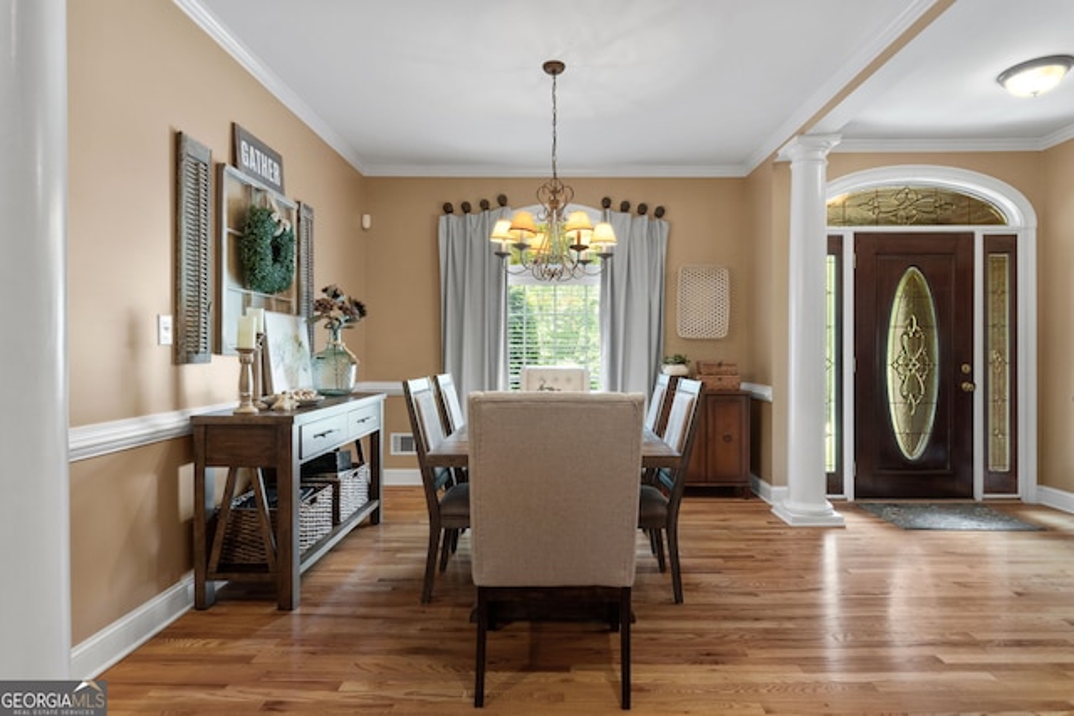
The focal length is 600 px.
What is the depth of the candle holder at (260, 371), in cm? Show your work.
Endpoints: (258, 333), (260, 409)
True size ≈ 37.0 cm
Size in the image = √((260 - 258)² + (409 - 333)²) = 76 px
Depth = focal length · true size / size in the image = 600 · 37.0 / 76 = 292.1 cm
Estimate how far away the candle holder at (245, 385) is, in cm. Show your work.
Endpoints: (246, 349), (246, 414)
True size ≈ 29.0 cm
Size in the image = 414 - 349 = 65 px
Depth = focal length · true size / size in the image = 600 · 29.0 / 65 = 267.7 cm
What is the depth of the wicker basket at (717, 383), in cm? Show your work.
Endpoints: (697, 378), (740, 378)
True size ≈ 33.8 cm
Size in the image = 740 - 697 = 43 px
Depth = focal length · true size / size in the image = 600 · 33.8 / 43 = 471.6 cm
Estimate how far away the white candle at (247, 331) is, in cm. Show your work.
Endpoints: (247, 315), (246, 350)
True size ≈ 15.3 cm
Size in the image = √((247 - 246)² + (350 - 315)²) = 35 px
Depth = focal length · true size / size in the image = 600 · 15.3 / 35 = 262.3 cm
